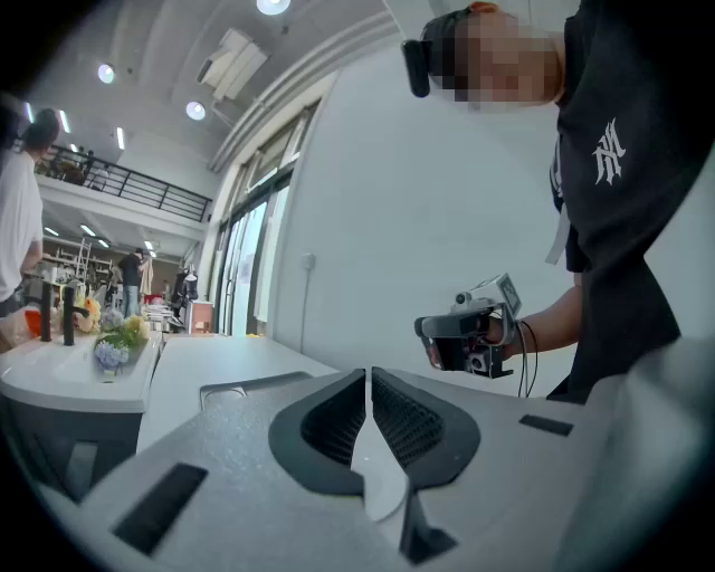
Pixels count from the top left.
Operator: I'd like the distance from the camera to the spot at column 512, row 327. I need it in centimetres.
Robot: It's roughly 20 centimetres from the lens.
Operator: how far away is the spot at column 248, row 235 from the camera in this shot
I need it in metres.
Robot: It's roughly 2.12 metres from the lens.
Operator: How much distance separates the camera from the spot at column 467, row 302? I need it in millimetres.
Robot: Approximately 264 millimetres.
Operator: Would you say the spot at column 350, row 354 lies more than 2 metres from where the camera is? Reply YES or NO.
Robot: NO.
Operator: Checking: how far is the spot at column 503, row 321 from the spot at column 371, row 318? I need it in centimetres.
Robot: Approximately 54 centimetres.
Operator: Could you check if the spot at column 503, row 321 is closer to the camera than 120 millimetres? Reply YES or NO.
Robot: NO.
